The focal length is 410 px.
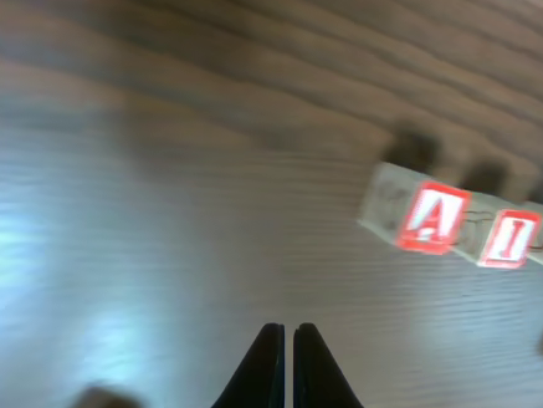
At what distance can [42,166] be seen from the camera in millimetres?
137

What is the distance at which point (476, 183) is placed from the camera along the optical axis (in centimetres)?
21.0

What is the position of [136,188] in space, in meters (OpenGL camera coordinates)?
(-0.050, 0.006, -0.151)

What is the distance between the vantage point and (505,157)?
211mm

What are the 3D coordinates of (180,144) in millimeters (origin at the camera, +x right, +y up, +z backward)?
(-33, 22, -151)

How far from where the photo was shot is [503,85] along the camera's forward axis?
195 mm

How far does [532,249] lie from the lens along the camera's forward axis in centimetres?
21.4

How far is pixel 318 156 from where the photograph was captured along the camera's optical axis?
172 millimetres

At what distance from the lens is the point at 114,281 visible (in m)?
0.16

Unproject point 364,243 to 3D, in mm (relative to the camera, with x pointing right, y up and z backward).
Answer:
(46, -19, -198)

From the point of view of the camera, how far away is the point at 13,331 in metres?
0.15

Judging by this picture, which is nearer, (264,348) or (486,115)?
(264,348)

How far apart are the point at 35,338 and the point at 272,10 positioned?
0.15m

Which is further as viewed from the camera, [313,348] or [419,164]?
[419,164]

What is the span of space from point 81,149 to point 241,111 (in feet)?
0.19

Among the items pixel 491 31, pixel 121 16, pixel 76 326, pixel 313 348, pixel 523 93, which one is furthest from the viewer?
pixel 523 93

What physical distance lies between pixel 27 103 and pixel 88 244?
5.2 centimetres

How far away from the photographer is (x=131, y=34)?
0.436 ft

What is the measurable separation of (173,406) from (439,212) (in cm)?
15.0

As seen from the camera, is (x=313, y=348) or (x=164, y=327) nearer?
(x=313, y=348)

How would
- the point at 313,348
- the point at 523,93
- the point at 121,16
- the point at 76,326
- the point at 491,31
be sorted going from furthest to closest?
the point at 523,93
the point at 491,31
the point at 76,326
the point at 121,16
the point at 313,348

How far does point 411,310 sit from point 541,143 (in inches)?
4.65

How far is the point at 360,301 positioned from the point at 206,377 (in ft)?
0.28
